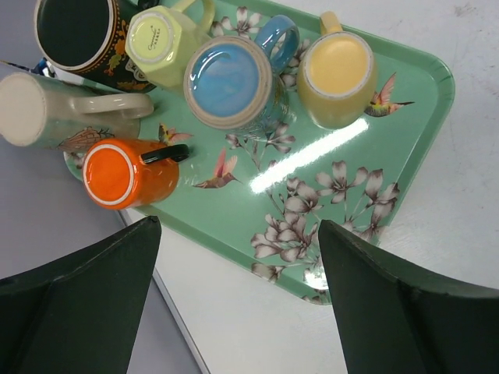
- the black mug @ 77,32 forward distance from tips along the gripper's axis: 240 millimetres.
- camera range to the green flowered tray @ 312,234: 378 millimetres.
